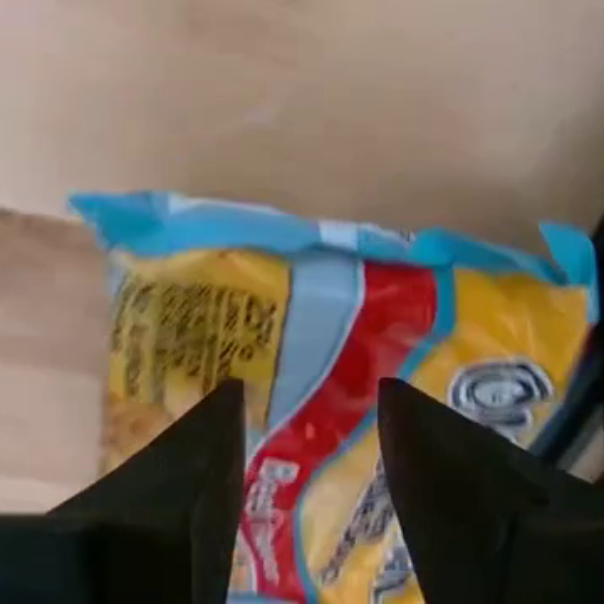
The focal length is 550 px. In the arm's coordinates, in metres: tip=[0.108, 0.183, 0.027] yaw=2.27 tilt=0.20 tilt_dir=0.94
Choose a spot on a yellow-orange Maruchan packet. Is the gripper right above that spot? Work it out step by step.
Yellow-orange Maruchan packet: at (239, 319)
Where the gripper would land: (316, 379)
Error right in the image ≈ -0.016 m
Error up in the image ≈ 0.014 m
Image right, in the arm's axes = (cos(yaw), sin(yaw)) = (cos(2.27), sin(2.27)) = (-0.644, 0.765)
Image up, in the arm's axes = (-sin(yaw), cos(yaw)) = (-0.765, -0.644)
Move = error right × image right + error up × image up = -0.016 × (-0.644, 0.765) + 0.014 × (-0.765, -0.644) = (0.000, -0.021) m
New position = tip + move = (0.108, 0.183) + (0.000, -0.021) = (0.108, 0.162) m
Distance to move = √(0.000² + (-0.021)²) = 0.021 m
Lined up (within 0.02 m)? 0.021 ≥ 0.02, so no
